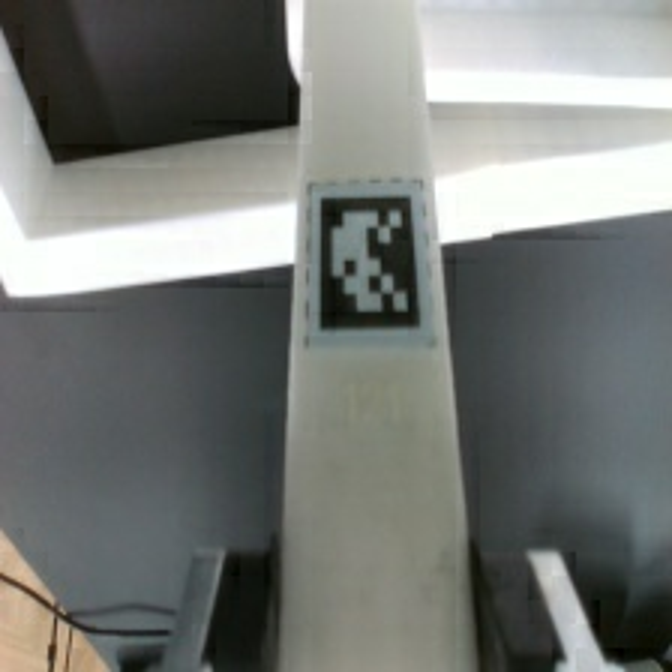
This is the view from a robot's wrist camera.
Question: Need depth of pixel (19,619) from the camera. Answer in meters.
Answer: I'd say 1.935 meters.

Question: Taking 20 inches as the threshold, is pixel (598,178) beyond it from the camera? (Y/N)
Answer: N

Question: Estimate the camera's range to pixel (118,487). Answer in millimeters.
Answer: I'd estimate 349 millimeters.

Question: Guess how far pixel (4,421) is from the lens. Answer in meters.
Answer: About 0.316 meters.

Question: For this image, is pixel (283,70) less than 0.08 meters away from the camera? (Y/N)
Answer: N

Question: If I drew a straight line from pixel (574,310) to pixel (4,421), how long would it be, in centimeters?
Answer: Somewhere around 36.0 centimeters.

